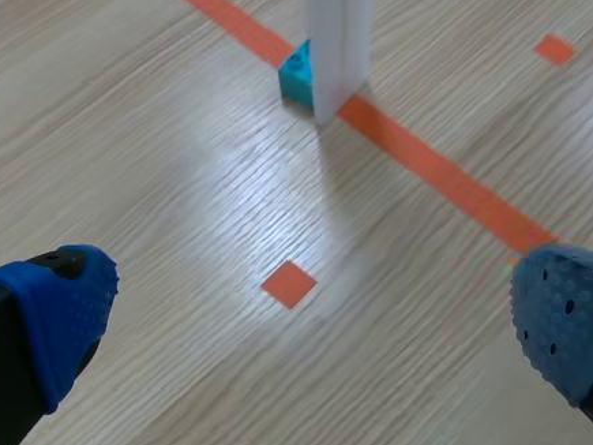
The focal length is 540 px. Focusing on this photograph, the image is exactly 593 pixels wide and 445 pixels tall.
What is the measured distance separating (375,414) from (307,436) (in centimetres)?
3.1

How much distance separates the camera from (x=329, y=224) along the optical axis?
0.280 metres

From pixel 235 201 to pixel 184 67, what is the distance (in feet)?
0.350

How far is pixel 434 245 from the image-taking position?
27.1 centimetres

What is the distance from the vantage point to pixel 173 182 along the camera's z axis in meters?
0.298

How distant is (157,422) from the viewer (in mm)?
235

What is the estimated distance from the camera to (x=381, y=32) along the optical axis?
1.131 ft

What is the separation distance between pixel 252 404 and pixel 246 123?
16.0cm

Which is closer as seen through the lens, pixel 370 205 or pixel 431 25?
pixel 370 205

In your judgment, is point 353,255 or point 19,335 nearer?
point 19,335

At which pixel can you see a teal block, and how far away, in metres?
(295, 75), 0.306 metres

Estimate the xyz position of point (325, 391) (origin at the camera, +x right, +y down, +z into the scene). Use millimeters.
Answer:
(13, 76, 239)

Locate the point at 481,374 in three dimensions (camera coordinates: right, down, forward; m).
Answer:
(0.083, 0.068, 0.239)

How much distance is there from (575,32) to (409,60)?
10.2 centimetres

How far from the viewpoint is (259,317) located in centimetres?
25.7

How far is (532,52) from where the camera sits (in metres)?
0.329

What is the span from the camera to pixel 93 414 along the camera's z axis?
238mm

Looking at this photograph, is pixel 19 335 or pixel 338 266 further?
pixel 338 266
